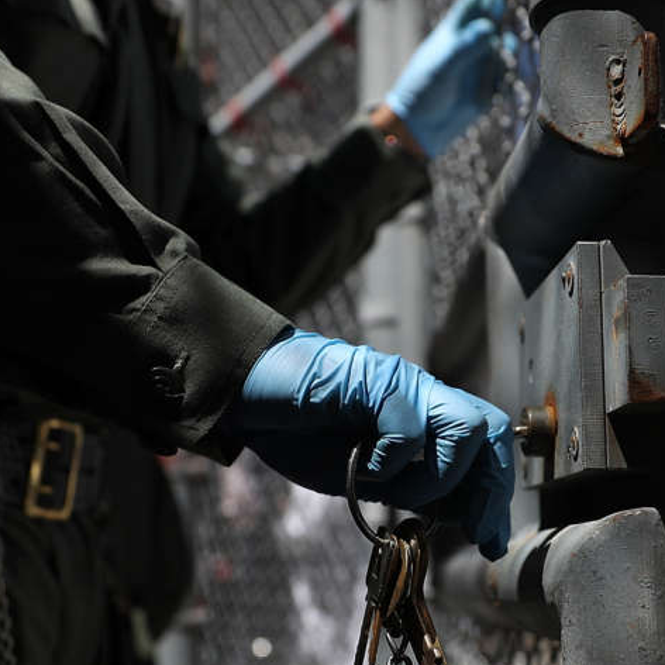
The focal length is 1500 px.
Prompt: Quick one: depth of the brass belt buckle in inches? A rough figure will do. Spell it out.
Response: Thirty-five inches.

Prompt: From the camera, how far is the surface at [478, 97] in inches? A rough figure will do. Spell it out.
Response: Forty-three inches.

Prompt: I want to know how far the bunch of keys located at [417, 627] is from the camera. Give it in inches. A rough figure will do. Spell it out.
Response: Twenty-four inches.

Prompt: I want to know how far the surface at [178, 269] is from the camera. Give it in inches. A rough figure will do. Spell it out.
Response: Twenty-five inches.

Prompt: Depth estimate for the blue latex glove located at [390, 413], please. Give it in inches. A rough figure will do. Spell it out.
Response: Twenty-five inches.

Prompt: does the surface at [16, 186] exceed 10 inches in distance from the camera
Reply YES or NO.
Response: YES.

Prompt: Work out how far the bunch of keys located at [417, 627] is from the blue latex glove located at [390, 413]. Give it in inches. A rough figure will do. Spell it out.
Response: Four inches.

Prompt: Not the pixel distance, the real one: how far is the brass belt buckle located at [38, 469] from the surface at [478, 97] in inches? A rough figure will do. Spell it out.
Response: Seventeen inches.

